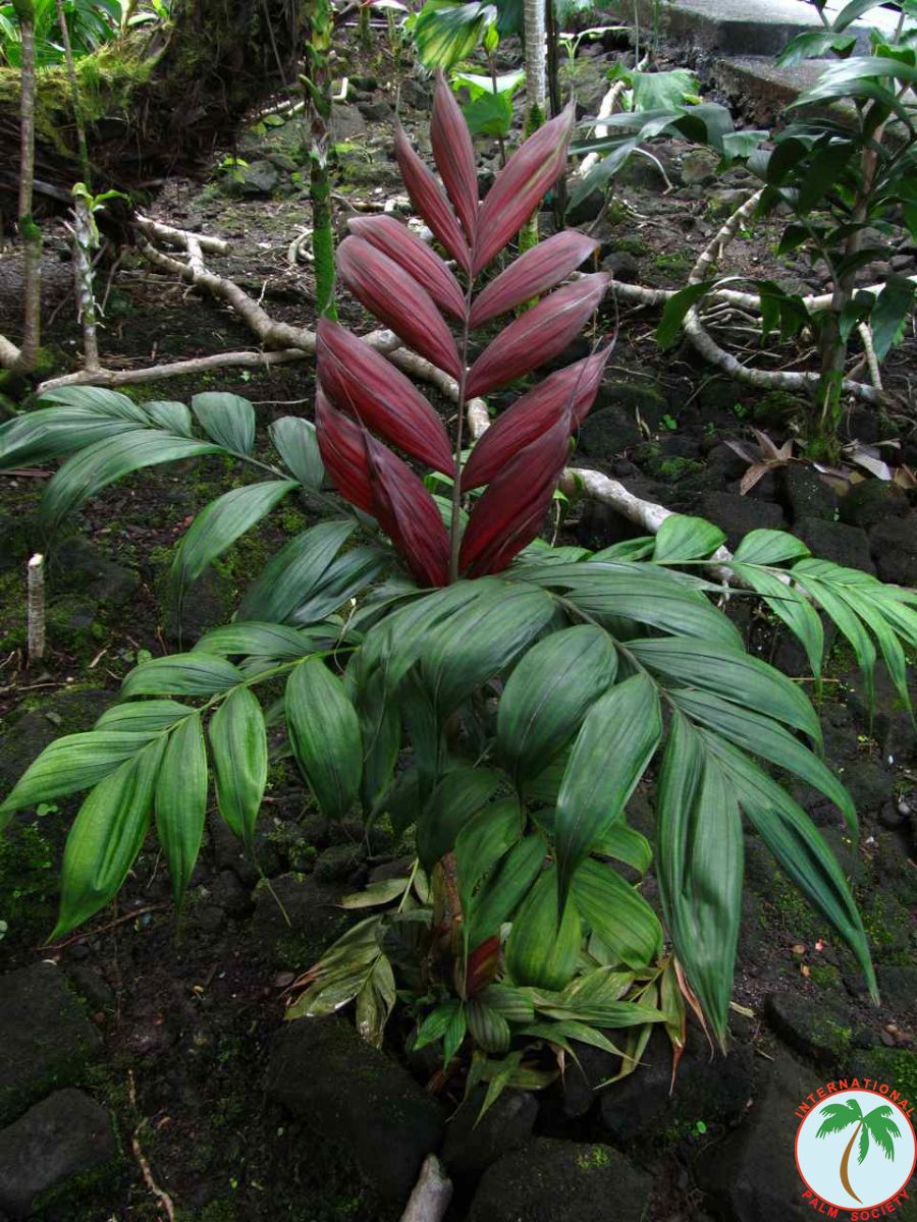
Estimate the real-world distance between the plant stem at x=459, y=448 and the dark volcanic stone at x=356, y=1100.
Roughly 63.9 centimeters.
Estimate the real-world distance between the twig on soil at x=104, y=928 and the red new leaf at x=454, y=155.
Roughly 93.1 centimeters.
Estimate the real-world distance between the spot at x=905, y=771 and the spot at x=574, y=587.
Roughly 103.4 centimeters.
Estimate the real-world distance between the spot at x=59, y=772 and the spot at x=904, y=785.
Roughly 129.7 centimeters.
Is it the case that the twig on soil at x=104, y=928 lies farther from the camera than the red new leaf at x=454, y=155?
yes
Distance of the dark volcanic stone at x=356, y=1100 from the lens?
That's 136.3 centimeters.
